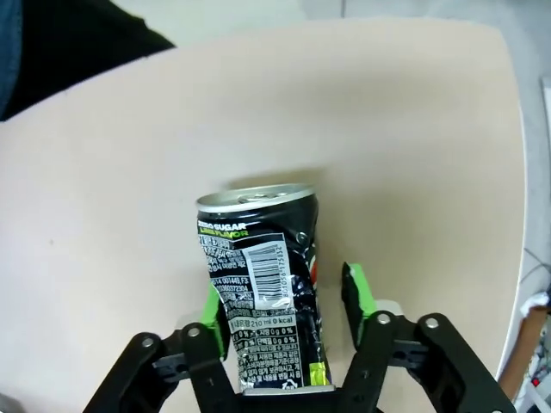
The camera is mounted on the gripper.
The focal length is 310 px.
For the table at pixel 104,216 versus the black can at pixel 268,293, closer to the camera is the black can.
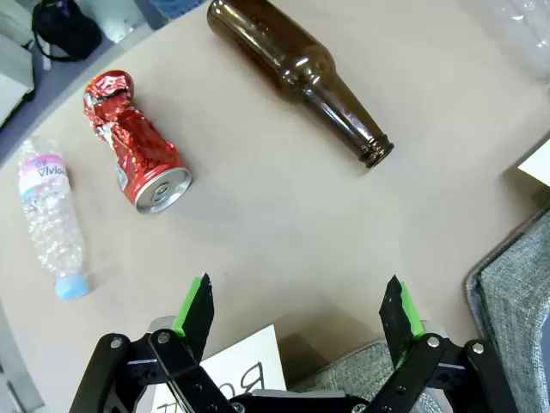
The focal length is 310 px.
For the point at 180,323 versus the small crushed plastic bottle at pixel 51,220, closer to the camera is the point at 180,323.
